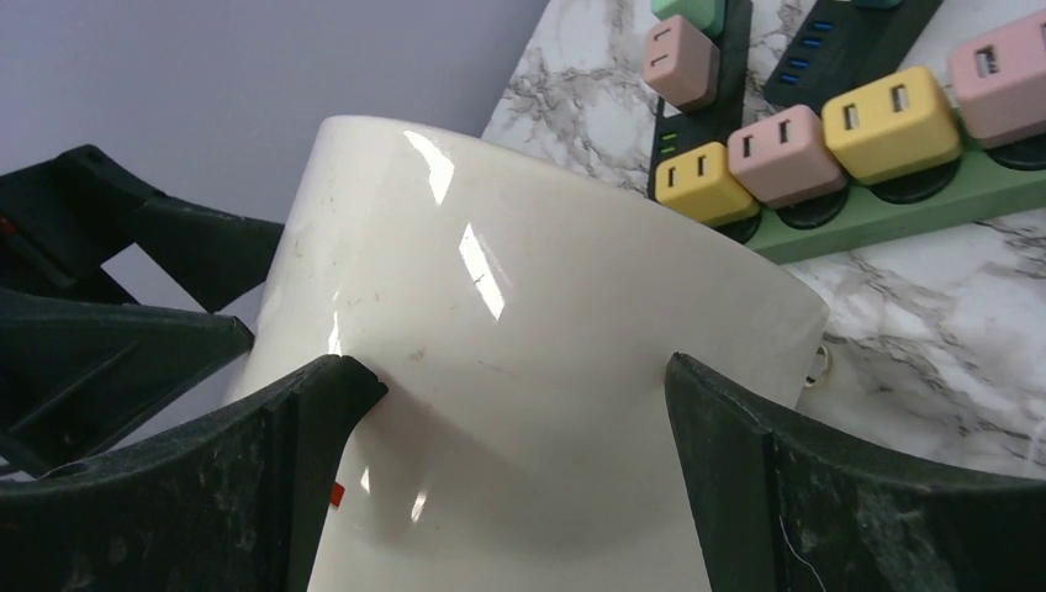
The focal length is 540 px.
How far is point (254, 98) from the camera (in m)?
0.527
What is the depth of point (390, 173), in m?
0.154
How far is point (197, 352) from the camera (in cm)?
19.4
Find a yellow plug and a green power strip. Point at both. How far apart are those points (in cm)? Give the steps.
Yellow plug: pixel (891, 132), depth: about 21.5 cm
Green power strip: pixel (989, 191), depth: about 22.2 cm
Offset across the image: about 5.2 cm
Depth offset = 22.2 - 21.5 = 0.7 cm
Total distance = sqrt(offset across the image^2 + depth offset^2) = sqrt(5.2^2 + 0.7^2) = 5.2 cm
